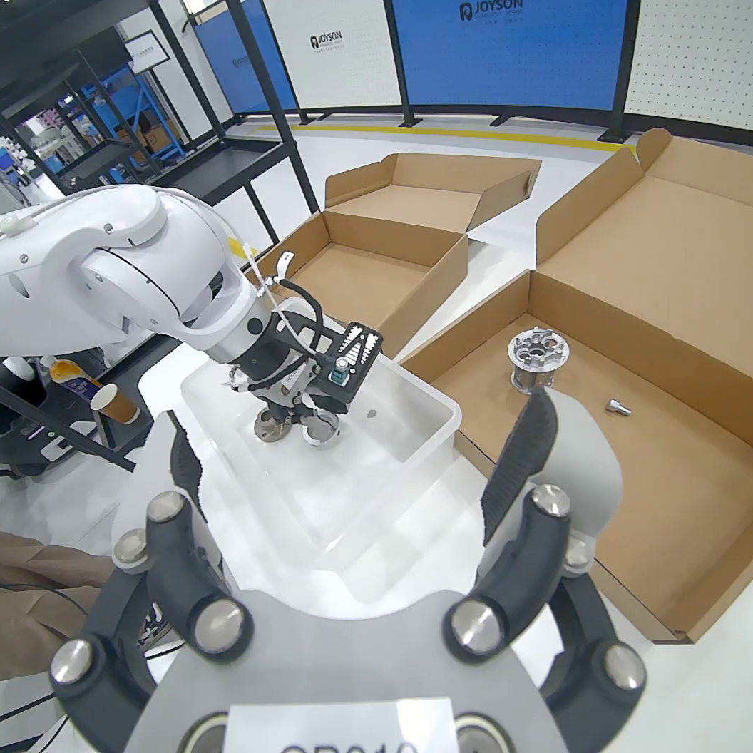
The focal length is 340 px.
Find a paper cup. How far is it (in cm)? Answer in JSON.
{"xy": [108, 401], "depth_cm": 83.8}
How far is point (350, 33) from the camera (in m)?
2.21
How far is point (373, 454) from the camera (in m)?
0.40
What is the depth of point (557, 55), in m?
1.49
